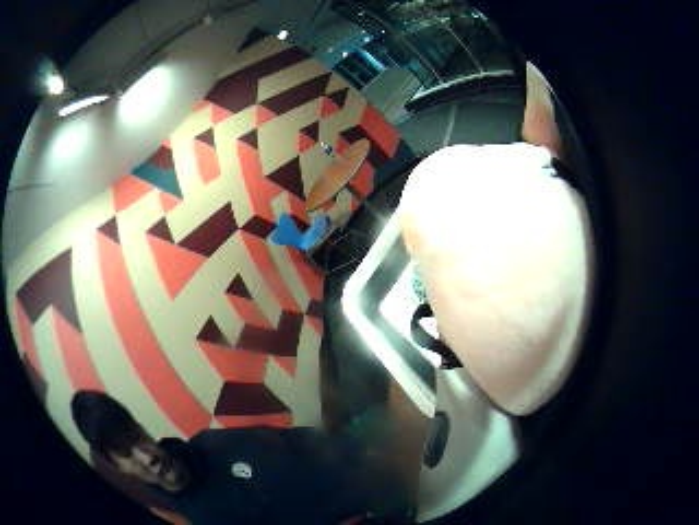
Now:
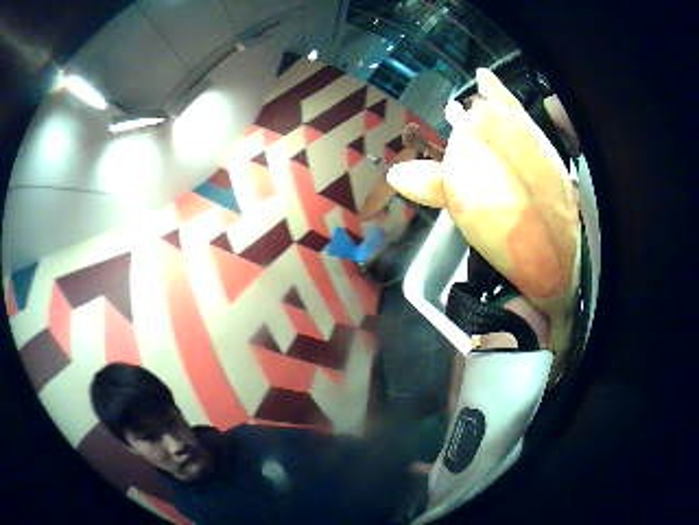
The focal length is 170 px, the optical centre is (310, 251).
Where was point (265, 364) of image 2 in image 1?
[215, 359]
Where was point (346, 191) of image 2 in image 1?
[294, 176]
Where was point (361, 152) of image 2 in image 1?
[314, 138]
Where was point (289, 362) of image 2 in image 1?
[239, 354]
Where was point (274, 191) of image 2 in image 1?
[219, 173]
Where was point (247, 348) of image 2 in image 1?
[196, 344]
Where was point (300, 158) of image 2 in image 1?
[249, 139]
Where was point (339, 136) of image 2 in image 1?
[293, 120]
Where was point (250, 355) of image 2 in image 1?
[199, 351]
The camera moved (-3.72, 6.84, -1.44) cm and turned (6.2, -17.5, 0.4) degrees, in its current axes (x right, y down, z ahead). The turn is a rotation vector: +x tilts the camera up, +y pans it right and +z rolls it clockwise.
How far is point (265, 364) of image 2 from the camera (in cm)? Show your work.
Match in image 1: (215, 359)
Lens distortion: too large to triangulate
Estimated depth ≈ 109.4 cm
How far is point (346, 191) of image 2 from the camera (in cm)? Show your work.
Match in image 1: (294, 176)
Lens distortion: small
Without the rotation = (294, 176) rotated by (-6.2, 17.5, -0.4) degrees = (346, 196)
Parallax in y = 196 - 191 = 5 px, too small to triangulate
Estimated depth ≈ 245.3 cm
